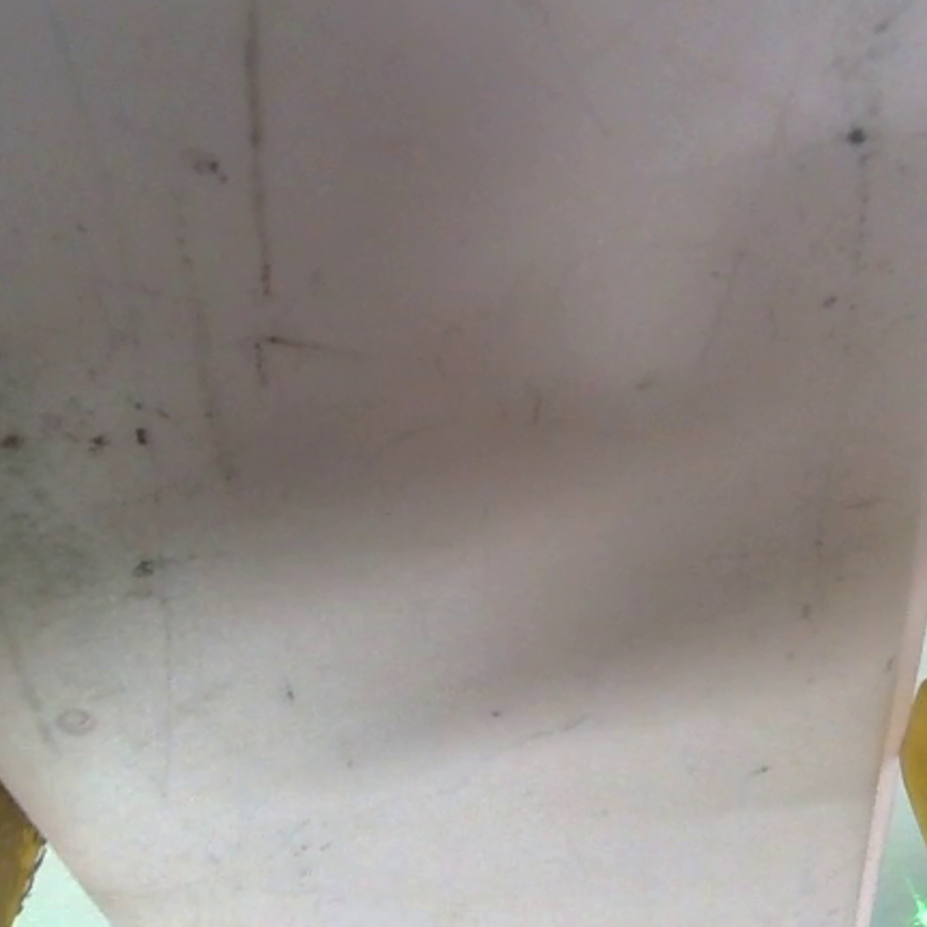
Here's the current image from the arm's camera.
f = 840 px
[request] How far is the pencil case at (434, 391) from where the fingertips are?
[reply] About 51 millimeters.
